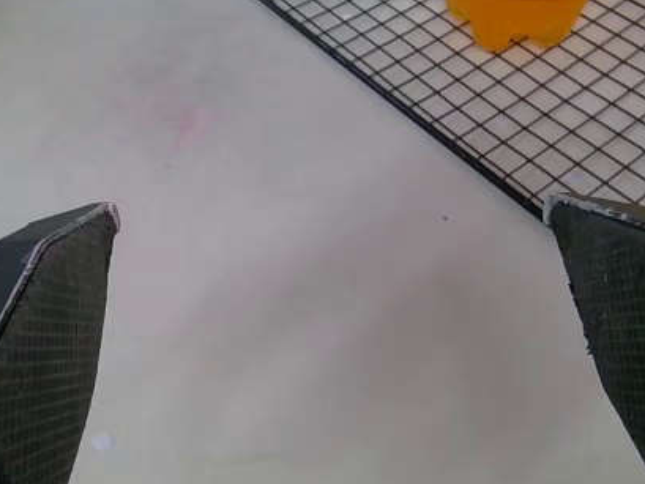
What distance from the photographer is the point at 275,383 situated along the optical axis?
207 millimetres

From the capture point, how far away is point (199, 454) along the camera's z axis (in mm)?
196

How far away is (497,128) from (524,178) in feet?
0.09

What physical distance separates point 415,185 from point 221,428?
4.63 inches

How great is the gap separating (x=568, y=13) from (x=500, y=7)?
2.9cm

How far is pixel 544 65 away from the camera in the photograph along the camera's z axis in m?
0.28

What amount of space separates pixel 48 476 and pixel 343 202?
0.605 ft

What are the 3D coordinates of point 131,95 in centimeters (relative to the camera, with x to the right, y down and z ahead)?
(-9.0, -6.9, 28.4)

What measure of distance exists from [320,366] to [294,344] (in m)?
0.01

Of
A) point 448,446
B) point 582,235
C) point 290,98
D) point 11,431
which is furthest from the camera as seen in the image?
point 290,98

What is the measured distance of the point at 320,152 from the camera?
261 millimetres

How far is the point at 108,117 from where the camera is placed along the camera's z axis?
277mm

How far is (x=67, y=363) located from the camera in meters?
0.08

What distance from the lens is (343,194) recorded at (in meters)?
0.25

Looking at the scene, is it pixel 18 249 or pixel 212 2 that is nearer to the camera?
pixel 18 249

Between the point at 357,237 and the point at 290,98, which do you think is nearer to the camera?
the point at 357,237

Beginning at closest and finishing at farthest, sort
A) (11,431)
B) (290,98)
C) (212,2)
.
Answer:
(11,431) < (290,98) < (212,2)

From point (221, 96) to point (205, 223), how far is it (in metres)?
0.07

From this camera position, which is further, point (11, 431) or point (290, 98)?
point (290, 98)

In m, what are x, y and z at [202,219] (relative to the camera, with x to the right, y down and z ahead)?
(-0.047, -0.009, 0.244)

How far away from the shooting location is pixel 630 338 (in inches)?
3.32

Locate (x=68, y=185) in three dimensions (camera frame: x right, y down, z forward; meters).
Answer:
(-0.108, -0.024, 0.256)

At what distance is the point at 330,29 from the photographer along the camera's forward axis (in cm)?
30.2
